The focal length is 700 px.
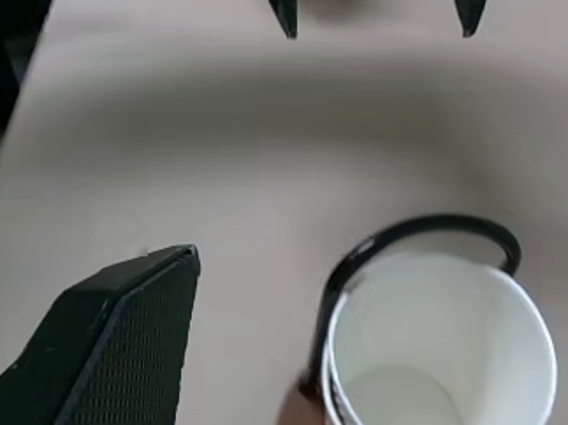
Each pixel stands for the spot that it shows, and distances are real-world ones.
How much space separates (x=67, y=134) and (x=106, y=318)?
329 millimetres

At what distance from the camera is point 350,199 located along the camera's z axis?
0.374m

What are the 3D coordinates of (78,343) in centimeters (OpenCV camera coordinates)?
(-2.0, 1.3, 7.3)

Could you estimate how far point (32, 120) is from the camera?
0.392 m

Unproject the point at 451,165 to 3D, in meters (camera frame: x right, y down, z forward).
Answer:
(0.097, -0.027, 0.392)

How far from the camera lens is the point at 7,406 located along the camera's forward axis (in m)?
0.067

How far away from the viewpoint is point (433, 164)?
1.282ft

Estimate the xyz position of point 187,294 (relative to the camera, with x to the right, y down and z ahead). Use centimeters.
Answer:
(-1.3, 1.1, 10.0)

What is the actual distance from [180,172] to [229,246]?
53 mm

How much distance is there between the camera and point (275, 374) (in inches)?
12.52

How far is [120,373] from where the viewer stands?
7.6cm

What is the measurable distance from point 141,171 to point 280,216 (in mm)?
78

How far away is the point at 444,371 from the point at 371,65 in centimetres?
22.2

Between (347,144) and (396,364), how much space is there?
5.93 inches

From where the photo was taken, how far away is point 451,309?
0.810 feet

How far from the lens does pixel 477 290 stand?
0.235 meters

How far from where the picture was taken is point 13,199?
363 mm

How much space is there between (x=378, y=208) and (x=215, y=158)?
0.304ft
